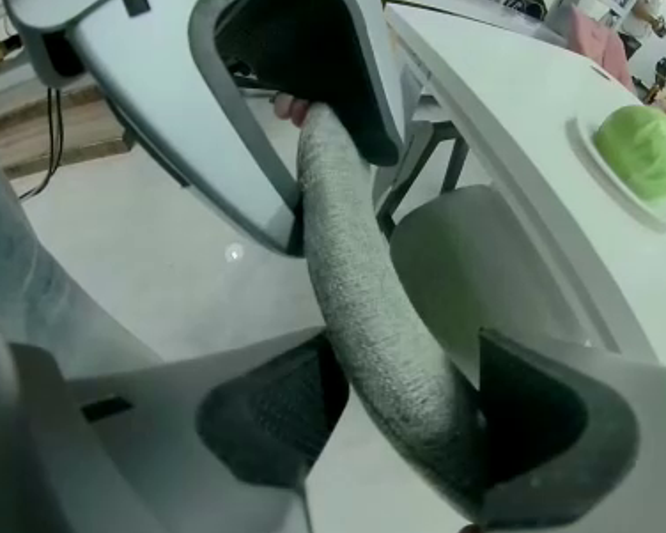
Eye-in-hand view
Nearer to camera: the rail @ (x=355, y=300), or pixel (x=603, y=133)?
rail @ (x=355, y=300)
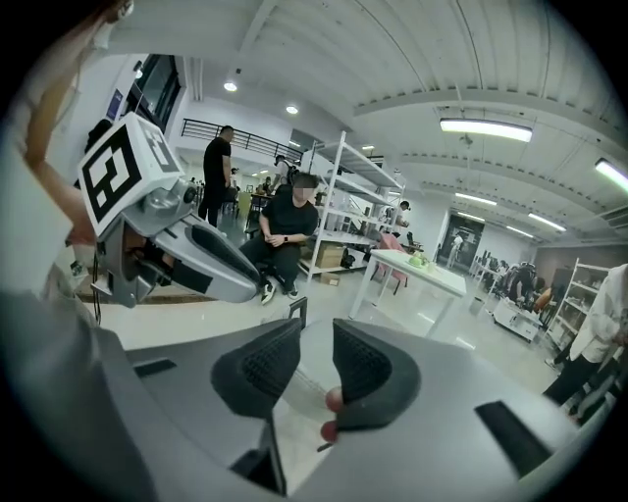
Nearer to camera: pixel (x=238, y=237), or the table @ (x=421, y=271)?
table @ (x=421, y=271)
